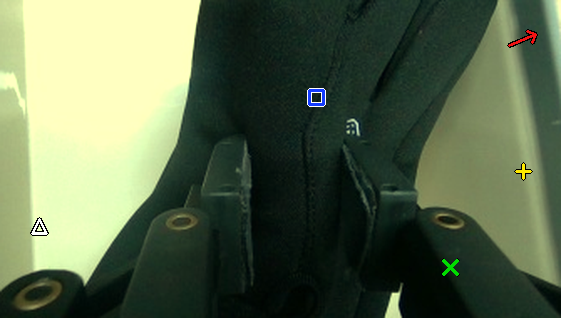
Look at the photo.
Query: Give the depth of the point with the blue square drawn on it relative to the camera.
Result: 10.1 cm from the camera.
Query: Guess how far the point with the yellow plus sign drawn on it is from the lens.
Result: 12.7 cm.
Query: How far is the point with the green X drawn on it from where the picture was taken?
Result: I'd estimate 6.1 cm.
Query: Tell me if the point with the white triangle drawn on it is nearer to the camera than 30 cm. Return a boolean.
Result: True
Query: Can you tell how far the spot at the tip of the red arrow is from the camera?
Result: Roughly 12.3 cm from the viewpoint.
